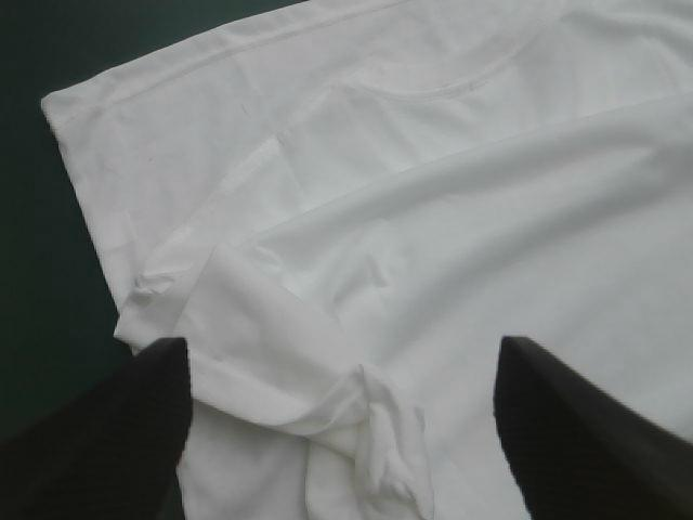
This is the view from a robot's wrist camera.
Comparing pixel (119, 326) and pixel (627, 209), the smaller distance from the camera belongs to pixel (119, 326).
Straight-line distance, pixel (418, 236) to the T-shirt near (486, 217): 0.045 m.
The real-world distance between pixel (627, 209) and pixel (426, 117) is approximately 0.140 m.
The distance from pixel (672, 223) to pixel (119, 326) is 0.338 m.
